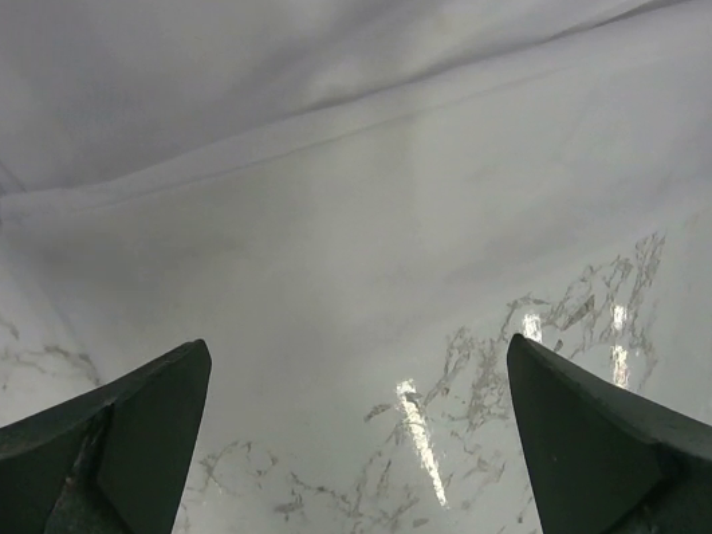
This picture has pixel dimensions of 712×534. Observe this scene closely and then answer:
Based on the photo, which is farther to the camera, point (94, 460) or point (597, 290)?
point (597, 290)

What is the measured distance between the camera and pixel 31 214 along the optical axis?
16.5 cm

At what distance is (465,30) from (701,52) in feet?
0.458

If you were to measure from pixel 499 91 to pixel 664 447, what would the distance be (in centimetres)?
17.6

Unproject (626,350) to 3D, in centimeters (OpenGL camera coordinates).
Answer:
(16.6, -5.1, -31.8)

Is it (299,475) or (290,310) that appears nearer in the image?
(290,310)

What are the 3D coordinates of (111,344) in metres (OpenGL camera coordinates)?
(-0.088, -0.028, -0.189)

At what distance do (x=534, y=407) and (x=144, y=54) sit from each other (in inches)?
5.93

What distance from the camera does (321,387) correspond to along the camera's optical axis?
233 millimetres

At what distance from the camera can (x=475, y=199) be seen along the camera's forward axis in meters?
0.232

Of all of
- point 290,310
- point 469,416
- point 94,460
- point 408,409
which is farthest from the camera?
point 469,416

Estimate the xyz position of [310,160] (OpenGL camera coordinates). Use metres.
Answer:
(-0.017, 0.039, -0.195)

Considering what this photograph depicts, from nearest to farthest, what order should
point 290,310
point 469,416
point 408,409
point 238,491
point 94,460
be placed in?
point 94,460
point 290,310
point 238,491
point 408,409
point 469,416

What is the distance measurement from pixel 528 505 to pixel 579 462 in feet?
0.896

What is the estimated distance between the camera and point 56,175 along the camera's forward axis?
0.537 ft

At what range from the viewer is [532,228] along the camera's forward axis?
0.252 metres

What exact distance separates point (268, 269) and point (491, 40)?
0.411 ft

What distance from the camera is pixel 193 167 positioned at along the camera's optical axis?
0.180 meters

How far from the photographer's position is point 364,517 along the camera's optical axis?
0.274 meters

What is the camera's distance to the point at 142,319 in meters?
0.190

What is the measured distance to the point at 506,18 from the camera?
208 millimetres

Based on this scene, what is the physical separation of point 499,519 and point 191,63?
310 millimetres

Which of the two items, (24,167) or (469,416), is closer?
(24,167)
